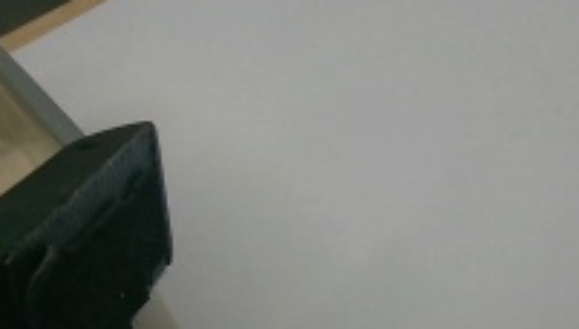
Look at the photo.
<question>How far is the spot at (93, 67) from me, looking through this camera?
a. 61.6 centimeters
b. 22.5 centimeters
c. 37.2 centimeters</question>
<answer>c.</answer>
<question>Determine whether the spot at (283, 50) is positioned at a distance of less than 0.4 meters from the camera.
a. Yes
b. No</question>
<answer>a.</answer>
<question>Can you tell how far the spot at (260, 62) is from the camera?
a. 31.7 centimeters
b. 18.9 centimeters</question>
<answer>a.</answer>
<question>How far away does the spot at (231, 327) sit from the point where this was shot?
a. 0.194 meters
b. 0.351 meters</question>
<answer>a.</answer>
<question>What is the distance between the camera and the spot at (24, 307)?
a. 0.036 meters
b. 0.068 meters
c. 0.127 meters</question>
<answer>b.</answer>
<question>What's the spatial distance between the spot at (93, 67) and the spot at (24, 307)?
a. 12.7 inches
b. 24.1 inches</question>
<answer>a.</answer>
